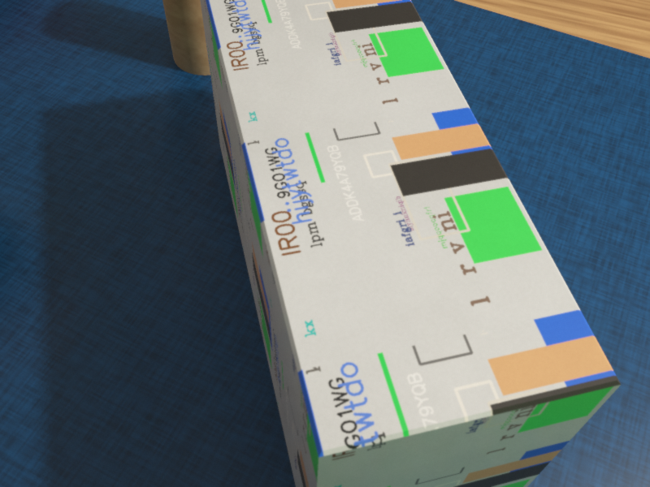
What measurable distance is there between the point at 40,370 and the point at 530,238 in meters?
0.175

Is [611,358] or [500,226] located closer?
[500,226]

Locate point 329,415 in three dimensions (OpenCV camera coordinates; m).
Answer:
(0.001, 0.034, 0.132)

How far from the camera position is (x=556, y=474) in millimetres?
221

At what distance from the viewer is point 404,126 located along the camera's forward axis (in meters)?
0.180

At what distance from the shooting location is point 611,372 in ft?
0.456

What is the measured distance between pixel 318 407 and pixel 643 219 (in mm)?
211

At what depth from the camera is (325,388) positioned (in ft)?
0.443

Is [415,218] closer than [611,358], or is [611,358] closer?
[415,218]

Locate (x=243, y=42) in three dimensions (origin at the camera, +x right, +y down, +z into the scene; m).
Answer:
(-0.024, -0.060, 0.199)

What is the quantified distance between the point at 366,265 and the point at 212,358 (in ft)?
0.358

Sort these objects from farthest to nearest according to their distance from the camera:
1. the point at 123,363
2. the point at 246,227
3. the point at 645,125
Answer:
the point at 645,125, the point at 123,363, the point at 246,227

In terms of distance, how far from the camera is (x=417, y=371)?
13.8cm

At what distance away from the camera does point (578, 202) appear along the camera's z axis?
292 mm

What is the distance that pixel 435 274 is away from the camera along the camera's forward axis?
0.152 m

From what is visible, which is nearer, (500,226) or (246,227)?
(500,226)

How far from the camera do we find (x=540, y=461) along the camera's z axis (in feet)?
0.573

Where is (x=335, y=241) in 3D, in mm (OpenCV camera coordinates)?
(2, 0, 157)

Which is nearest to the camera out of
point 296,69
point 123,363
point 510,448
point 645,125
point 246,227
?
point 510,448

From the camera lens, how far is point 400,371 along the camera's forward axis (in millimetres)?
138

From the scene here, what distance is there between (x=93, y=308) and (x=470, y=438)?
163 millimetres

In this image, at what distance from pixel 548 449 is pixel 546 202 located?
0.148m

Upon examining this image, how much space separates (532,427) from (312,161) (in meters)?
0.082
